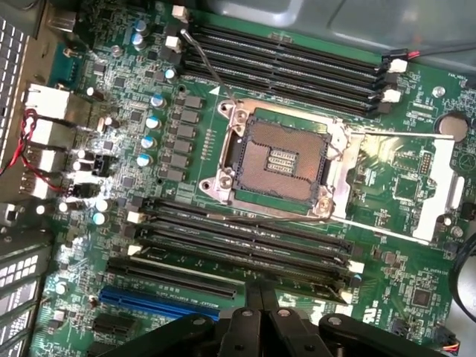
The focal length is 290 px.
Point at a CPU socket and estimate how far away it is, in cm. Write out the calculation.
Location: (291, 163)
Endpoints: (222, 149), (346, 176)
Size in the image = √((346 - 222)² + (176 - 149)²) = 127 px
Actual size ≈ 8.5 cm
Distance = focal length × actual size / size in the image = 290 × 8.5 / 127 = 19.4 cm
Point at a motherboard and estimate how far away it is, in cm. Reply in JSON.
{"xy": [321, 182], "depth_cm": 20.5}
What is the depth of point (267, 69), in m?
0.203
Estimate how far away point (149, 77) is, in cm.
20.4
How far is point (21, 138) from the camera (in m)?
0.169
